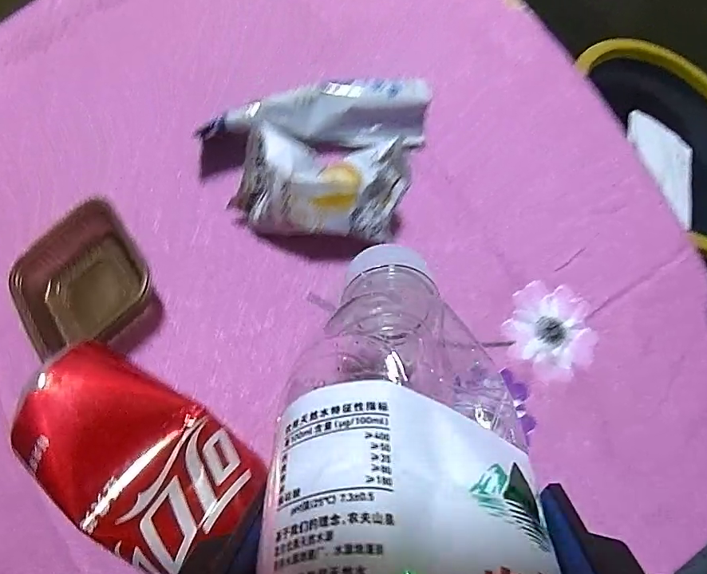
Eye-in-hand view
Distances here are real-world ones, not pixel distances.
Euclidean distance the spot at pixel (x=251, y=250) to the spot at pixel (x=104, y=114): 14.9 centimetres
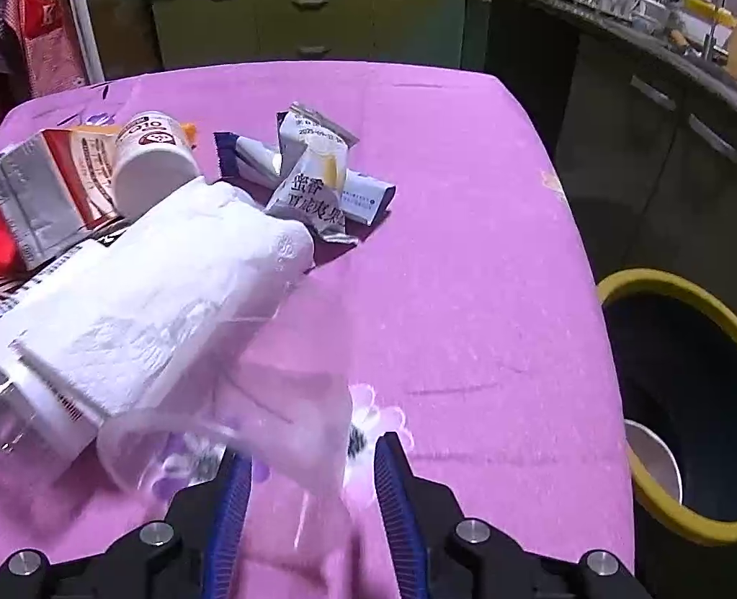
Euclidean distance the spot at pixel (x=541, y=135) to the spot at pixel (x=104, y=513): 130.9 centimetres
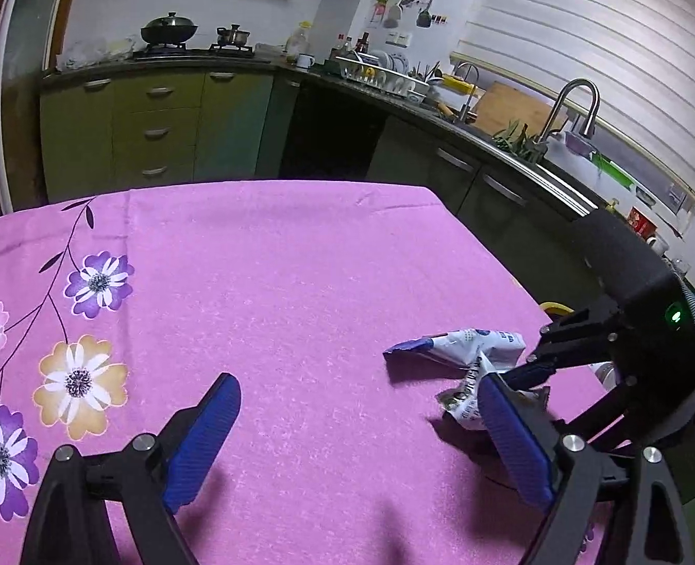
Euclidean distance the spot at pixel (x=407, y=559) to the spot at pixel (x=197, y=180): 187.0 centimetres
